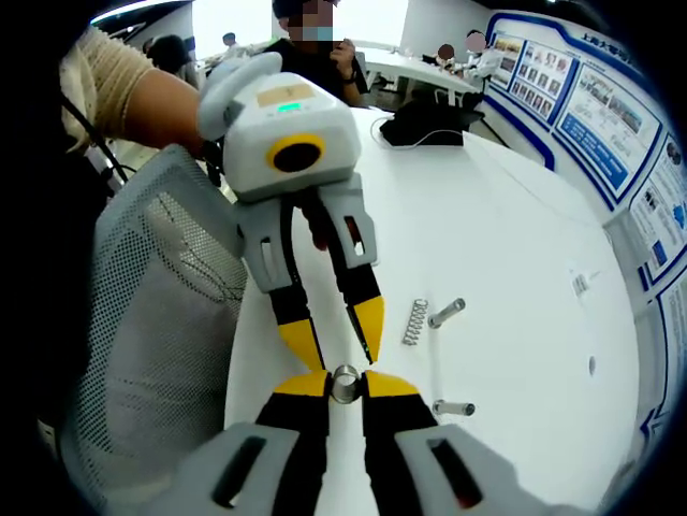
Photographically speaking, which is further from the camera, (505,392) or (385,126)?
(385,126)

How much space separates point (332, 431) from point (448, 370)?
13.6 centimetres

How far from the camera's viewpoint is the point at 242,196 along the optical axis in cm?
11.9

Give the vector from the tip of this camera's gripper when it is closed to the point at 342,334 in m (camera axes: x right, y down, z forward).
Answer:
(-0.009, 0.009, 0.097)

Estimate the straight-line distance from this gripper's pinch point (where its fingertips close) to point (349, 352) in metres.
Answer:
0.092

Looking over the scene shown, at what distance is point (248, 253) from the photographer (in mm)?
132

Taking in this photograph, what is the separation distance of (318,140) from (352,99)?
95.5cm

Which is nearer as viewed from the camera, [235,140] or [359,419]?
[235,140]

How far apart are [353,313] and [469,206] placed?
321mm

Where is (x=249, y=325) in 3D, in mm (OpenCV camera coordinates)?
(-103, 63, 218)

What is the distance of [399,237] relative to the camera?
294 millimetres

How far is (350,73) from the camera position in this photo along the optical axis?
68.6 cm

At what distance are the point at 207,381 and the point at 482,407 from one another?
12.70 inches

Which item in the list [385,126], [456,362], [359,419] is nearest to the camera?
[359,419]

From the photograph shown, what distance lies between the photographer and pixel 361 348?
0.711ft

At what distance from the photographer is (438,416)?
0.182 m

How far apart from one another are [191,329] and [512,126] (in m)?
3.641

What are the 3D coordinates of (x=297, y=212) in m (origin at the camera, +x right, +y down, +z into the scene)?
(-0.068, -0.073, 0.302)

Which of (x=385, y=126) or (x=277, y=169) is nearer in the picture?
(x=277, y=169)

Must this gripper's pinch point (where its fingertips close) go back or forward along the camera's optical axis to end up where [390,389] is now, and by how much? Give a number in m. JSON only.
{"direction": "back", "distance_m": 0.041}

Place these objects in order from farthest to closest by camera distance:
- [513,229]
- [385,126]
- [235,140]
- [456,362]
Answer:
1. [385,126]
2. [513,229]
3. [456,362]
4. [235,140]

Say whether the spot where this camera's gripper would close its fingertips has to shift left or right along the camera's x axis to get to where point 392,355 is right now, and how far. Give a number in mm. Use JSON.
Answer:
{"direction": "right", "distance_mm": 42}

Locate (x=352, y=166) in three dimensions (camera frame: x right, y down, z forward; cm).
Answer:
(0.3, -5.8, 12.4)

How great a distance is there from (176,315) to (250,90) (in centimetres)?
23.2

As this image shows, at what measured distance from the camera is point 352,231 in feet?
0.481

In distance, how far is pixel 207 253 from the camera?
31.1cm

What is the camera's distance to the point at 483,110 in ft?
8.459
